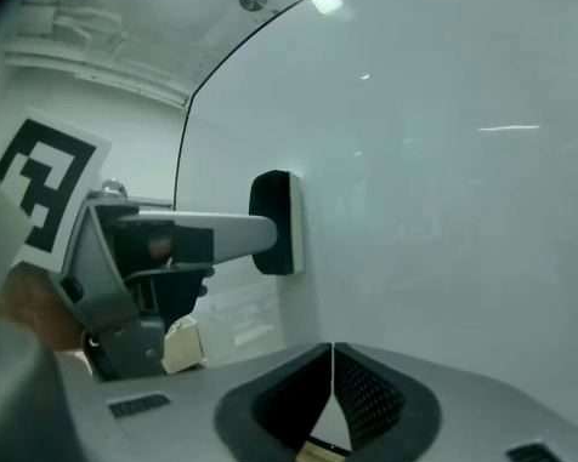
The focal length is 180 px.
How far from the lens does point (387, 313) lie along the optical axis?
0.132 meters

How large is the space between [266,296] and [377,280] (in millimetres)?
148

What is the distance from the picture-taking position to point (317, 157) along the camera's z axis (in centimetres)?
19.3

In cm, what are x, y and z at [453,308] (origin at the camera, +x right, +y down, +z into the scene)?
(12.4, 5.8, 9.7)

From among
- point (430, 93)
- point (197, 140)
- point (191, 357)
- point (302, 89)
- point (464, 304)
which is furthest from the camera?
point (197, 140)

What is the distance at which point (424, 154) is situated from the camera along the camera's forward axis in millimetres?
121

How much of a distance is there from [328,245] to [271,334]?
0.491ft

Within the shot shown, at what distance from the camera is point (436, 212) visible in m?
0.113

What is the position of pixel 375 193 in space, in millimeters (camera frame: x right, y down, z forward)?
(74, -35, 148)

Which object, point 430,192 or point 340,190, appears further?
point 340,190

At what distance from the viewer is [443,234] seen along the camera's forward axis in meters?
0.108

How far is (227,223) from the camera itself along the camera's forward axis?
0.402 ft

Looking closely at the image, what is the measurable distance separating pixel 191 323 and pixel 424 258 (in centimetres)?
49.9

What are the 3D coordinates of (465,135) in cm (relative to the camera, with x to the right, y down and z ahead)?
(13.4, -8.4, 9.8)

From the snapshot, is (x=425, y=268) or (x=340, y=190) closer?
(x=425, y=268)

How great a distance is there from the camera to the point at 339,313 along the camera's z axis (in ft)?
0.536

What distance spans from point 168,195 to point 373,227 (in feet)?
7.383

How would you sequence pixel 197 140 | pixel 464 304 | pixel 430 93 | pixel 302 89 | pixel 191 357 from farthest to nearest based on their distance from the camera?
pixel 197 140 > pixel 191 357 > pixel 302 89 > pixel 430 93 > pixel 464 304

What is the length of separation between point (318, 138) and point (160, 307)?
0.211 m

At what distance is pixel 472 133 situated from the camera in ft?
0.307

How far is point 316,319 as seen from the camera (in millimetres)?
181

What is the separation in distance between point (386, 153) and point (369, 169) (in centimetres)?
2.1

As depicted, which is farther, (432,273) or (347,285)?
(347,285)
